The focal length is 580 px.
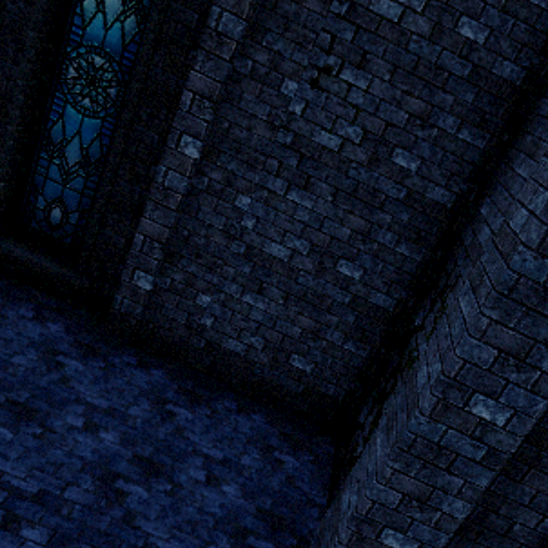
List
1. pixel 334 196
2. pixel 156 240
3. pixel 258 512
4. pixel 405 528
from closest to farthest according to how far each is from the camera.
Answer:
1. pixel 405 528
2. pixel 258 512
3. pixel 334 196
4. pixel 156 240

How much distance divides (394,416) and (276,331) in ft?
10.6

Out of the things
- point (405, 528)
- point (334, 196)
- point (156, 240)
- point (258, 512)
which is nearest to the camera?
point (405, 528)

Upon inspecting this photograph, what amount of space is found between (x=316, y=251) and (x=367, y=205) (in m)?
0.88

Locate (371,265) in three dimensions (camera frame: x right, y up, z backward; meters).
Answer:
(1.28, 0.09, -7.45)

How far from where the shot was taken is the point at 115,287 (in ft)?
27.8

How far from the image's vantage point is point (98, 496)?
19.3 ft

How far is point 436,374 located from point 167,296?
4659 millimetres

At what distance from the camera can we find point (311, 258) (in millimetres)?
7570

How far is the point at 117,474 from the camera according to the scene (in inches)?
245

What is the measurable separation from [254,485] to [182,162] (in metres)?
4.03

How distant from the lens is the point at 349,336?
783cm

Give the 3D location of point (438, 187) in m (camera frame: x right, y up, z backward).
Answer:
(2.02, 1.04, -6.97)

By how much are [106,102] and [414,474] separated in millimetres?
6045

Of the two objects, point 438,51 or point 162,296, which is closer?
point 438,51

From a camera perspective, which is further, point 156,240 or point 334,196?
point 156,240

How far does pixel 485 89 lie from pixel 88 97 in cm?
498

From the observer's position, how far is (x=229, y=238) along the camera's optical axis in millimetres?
7696

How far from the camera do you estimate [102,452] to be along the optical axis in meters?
6.42

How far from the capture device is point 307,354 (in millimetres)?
8032

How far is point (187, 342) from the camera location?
8318mm

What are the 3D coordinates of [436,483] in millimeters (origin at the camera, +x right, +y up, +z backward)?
(1325, -1704, -4516)

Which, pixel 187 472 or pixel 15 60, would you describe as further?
pixel 15 60
